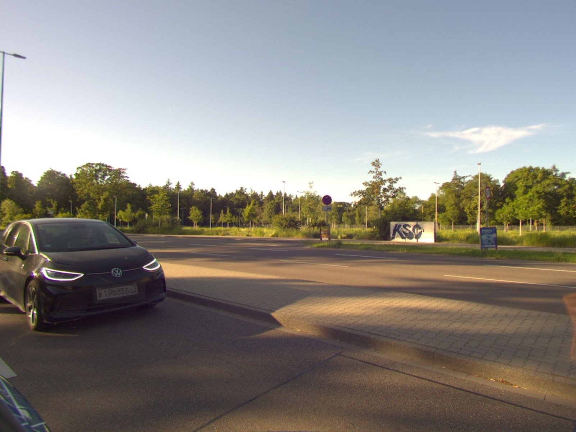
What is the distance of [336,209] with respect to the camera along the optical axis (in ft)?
70.9

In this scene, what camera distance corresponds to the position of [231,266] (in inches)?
469

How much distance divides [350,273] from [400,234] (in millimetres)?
17274

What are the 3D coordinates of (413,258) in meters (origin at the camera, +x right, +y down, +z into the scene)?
(5.08, 1.67, 14.41)

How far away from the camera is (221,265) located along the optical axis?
487 inches

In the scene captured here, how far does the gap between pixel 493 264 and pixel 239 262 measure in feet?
29.0

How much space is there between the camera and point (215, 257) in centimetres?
1505

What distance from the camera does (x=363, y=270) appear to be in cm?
1059

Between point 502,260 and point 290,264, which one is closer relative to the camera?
point 290,264

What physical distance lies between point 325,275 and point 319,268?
142 cm

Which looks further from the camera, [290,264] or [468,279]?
[290,264]

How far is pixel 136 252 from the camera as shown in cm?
612

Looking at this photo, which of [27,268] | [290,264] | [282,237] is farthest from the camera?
[282,237]

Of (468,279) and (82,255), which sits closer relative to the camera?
(82,255)

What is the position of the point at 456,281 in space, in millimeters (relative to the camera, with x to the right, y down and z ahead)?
(3942, 1492, 8330)

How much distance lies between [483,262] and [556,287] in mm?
5245

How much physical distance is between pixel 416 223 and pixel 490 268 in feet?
47.2

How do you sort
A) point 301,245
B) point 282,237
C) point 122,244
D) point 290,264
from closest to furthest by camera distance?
1. point 122,244
2. point 290,264
3. point 301,245
4. point 282,237

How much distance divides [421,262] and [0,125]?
86.8 ft

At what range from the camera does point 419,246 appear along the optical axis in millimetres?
21469

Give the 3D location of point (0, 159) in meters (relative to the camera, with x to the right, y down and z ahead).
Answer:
(-18.39, -3.54, 23.33)

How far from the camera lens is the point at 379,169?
94.6ft

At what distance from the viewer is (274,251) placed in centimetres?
1805
